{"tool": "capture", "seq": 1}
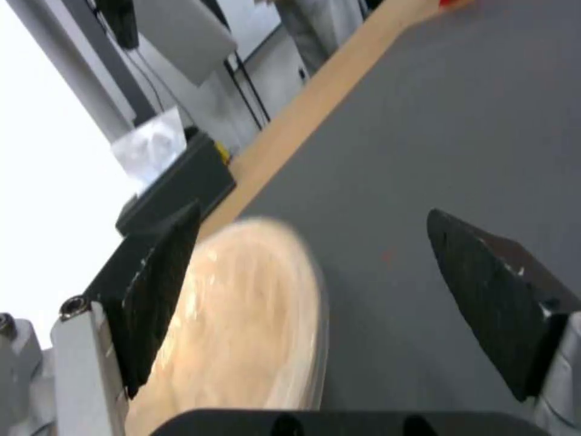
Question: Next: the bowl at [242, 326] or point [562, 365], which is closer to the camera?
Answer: Point [562, 365] is nearer.

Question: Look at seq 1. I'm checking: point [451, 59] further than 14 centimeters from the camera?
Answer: yep

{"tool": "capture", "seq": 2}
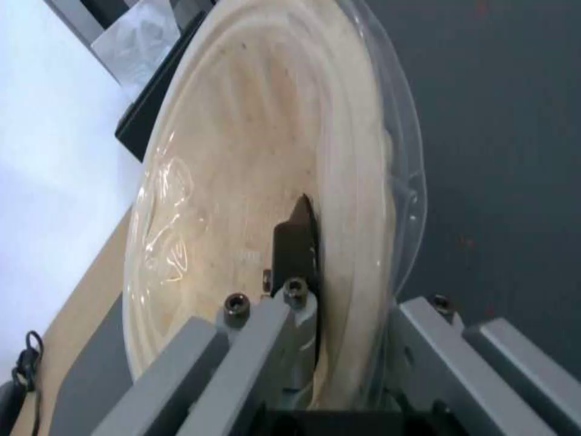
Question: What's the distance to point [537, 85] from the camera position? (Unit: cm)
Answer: That's 13 centimeters.

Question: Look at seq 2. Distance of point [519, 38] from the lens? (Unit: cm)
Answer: Somewhere near 15 centimeters.

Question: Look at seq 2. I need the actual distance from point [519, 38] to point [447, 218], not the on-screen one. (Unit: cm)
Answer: About 9 centimeters, straight-line.

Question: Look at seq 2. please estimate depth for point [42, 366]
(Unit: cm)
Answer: I'd estimate 47 centimeters.

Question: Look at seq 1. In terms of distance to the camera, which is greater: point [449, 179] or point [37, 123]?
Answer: Point [37, 123].

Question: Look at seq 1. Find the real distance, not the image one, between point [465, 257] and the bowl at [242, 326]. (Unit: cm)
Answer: It's about 16 centimeters.

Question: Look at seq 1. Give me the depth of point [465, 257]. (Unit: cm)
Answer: It's 10 centimeters away.

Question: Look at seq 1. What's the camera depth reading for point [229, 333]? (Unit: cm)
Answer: Close to 23 centimeters.

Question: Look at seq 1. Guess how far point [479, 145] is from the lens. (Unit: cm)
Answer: Estimated at 23 centimeters.

